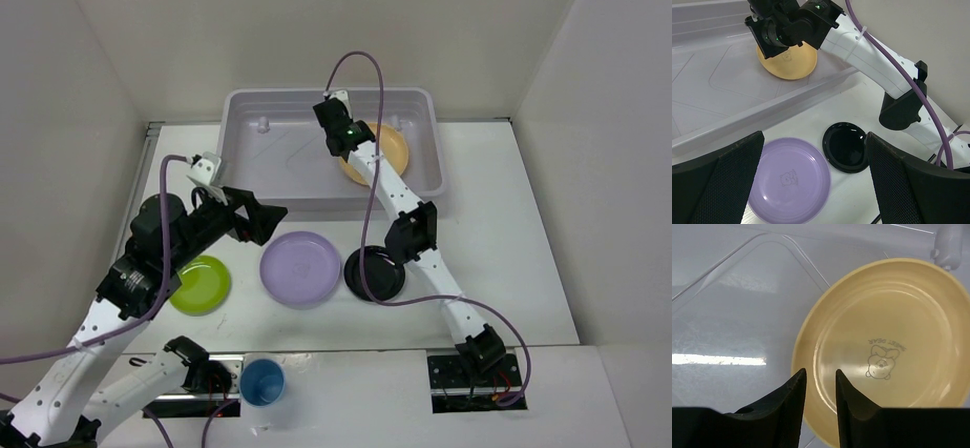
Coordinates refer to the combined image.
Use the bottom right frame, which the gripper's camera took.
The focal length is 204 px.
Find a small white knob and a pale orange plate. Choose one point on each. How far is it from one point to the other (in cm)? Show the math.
Small white knob: at (947, 247), depth ≈ 24.0 cm
Pale orange plate: at (891, 353), depth ≈ 22.9 cm
Gap across the image ≈ 14.6 cm
Depth gap = 24.0 - 22.9 = 1.1 cm
Distance = √(gap across the image² + depth gap²) = √(14.6² + 1.1²) = 14.6 cm
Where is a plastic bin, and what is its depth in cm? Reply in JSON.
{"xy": [736, 301], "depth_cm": 20.3}
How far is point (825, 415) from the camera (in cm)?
21.1
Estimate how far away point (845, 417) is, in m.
0.063
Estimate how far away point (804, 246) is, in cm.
21.6
